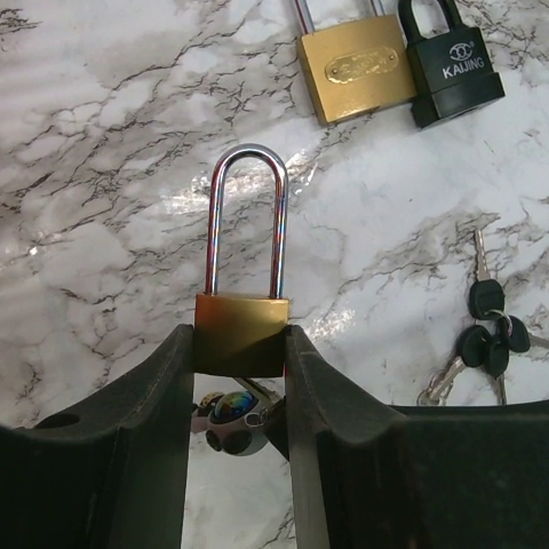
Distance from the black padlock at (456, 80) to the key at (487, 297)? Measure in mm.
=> 144 mm
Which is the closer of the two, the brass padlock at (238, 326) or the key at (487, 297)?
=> the brass padlock
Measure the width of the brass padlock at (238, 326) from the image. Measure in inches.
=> 0.9 in
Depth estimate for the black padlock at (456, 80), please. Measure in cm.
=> 26.8 cm
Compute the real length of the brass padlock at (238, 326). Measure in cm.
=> 7.3 cm
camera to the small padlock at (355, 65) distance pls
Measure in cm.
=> 25.9 cm
